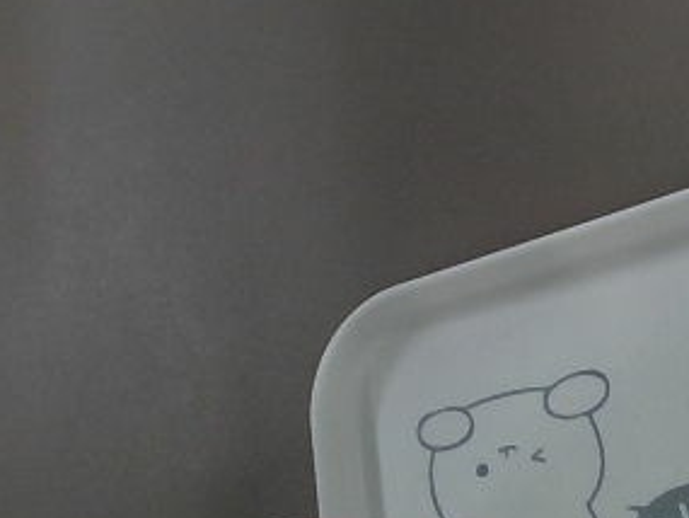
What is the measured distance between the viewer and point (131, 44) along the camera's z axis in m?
0.44

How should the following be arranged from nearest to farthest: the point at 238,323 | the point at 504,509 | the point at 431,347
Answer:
the point at 504,509 → the point at 431,347 → the point at 238,323

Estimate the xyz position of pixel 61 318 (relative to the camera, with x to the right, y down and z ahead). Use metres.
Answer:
(-0.103, 0.022, 0.423)

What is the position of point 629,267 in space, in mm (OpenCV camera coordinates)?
(76, 2, 294)

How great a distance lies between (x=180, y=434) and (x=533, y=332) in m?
0.13

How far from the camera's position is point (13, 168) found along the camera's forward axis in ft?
1.51

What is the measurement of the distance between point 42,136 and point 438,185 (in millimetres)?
186

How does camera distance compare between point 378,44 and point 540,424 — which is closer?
point 540,424

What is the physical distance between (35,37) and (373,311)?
21.9 cm

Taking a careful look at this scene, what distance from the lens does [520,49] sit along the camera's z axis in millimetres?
336

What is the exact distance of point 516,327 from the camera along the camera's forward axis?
0.31 m

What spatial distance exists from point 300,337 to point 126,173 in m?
0.11

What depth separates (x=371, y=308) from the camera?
1.084 ft

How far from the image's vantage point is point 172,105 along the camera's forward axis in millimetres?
417

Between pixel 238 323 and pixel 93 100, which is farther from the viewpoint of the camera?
pixel 93 100

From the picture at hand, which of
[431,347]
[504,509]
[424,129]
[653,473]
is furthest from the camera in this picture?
[424,129]

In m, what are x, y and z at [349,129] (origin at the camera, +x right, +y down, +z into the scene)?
(0.002, -0.041, 0.366)

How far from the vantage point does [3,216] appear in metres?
0.46

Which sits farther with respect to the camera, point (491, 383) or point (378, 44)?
point (378, 44)

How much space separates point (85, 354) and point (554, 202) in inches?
7.32

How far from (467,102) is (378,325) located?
0.240 ft

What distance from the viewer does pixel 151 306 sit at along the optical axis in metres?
0.40

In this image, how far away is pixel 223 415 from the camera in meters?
0.37
